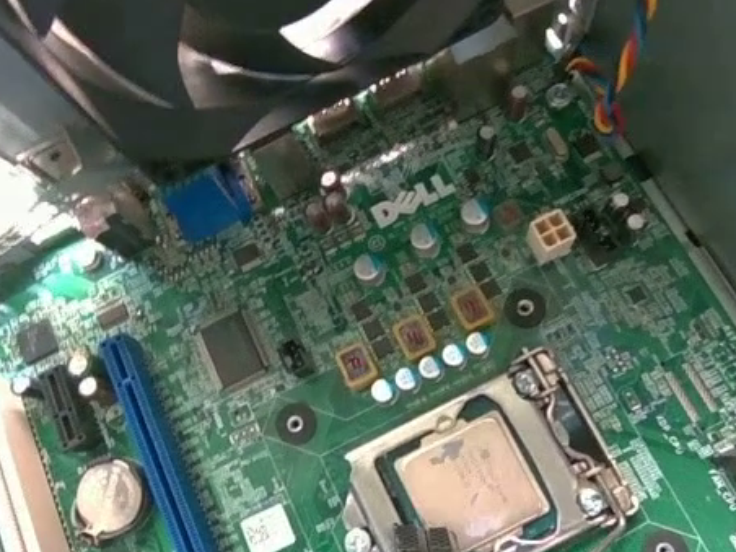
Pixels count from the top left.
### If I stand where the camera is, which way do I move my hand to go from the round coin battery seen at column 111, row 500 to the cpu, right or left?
right

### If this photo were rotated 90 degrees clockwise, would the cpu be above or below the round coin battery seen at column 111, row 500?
below

